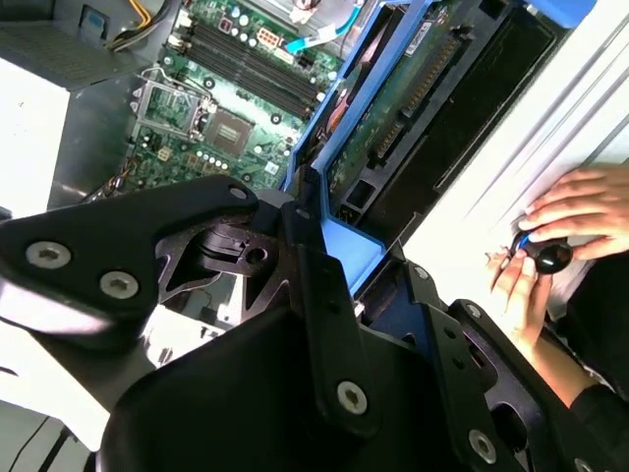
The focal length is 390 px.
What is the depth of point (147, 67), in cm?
38.3
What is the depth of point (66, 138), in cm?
28.4
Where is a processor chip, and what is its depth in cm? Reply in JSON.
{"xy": [228, 132], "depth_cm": 41.1}
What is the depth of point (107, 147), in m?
0.37
